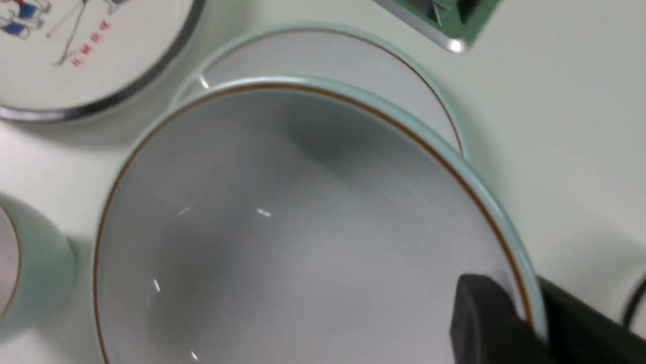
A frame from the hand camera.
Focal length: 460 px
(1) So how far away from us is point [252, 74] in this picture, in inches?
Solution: 11.1 inches
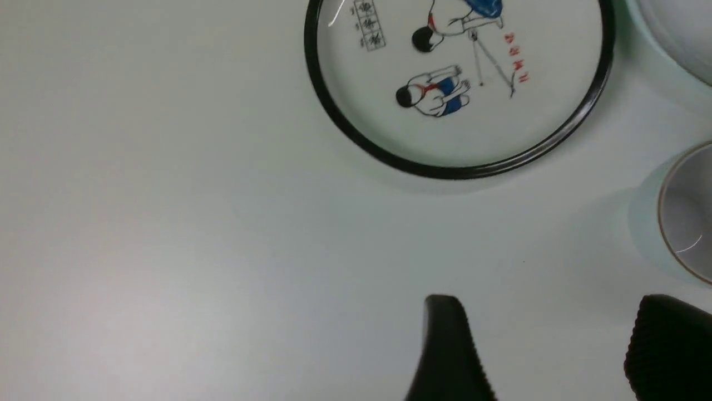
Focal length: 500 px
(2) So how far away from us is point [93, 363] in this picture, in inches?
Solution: 13.5 inches
